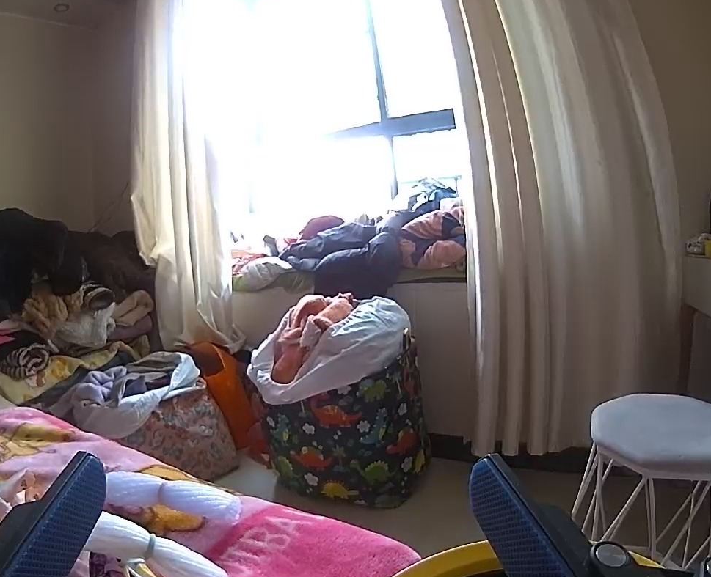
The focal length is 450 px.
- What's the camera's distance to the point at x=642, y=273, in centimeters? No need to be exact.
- It's about 109 cm away.
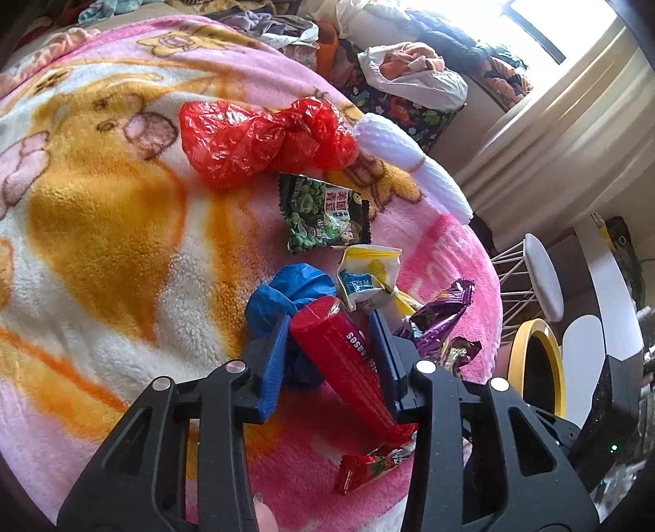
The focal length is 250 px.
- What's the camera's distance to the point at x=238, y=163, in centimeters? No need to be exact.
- It's about 15 cm away.
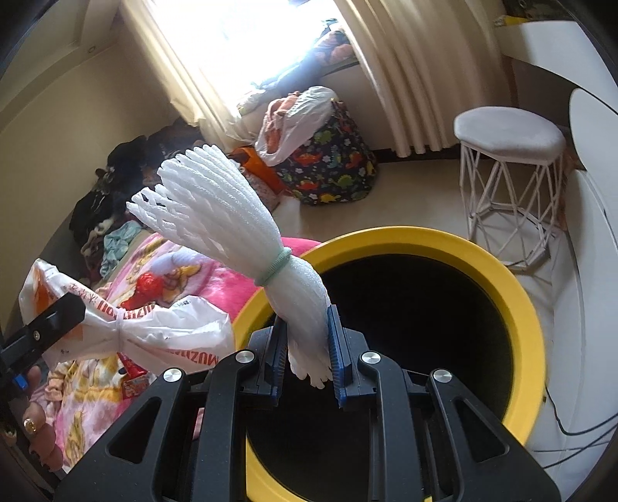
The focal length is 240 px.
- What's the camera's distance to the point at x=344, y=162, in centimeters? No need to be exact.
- It's about 109 cm away.
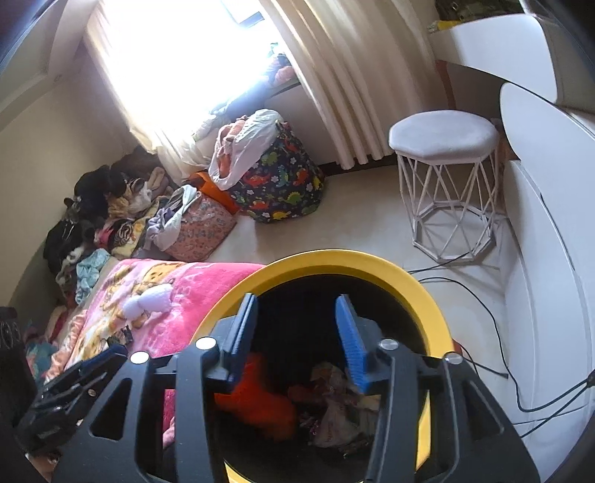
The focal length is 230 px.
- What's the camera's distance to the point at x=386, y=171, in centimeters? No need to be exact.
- It's about 122 cm away.
